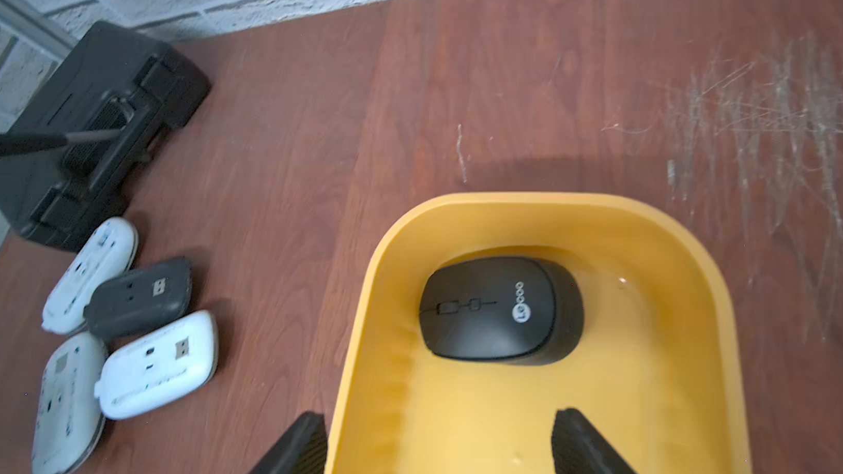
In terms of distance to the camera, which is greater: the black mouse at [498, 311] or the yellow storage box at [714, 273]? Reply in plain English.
That's the black mouse.
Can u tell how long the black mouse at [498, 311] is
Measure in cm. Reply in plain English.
Somewhere around 9.6 centimeters.
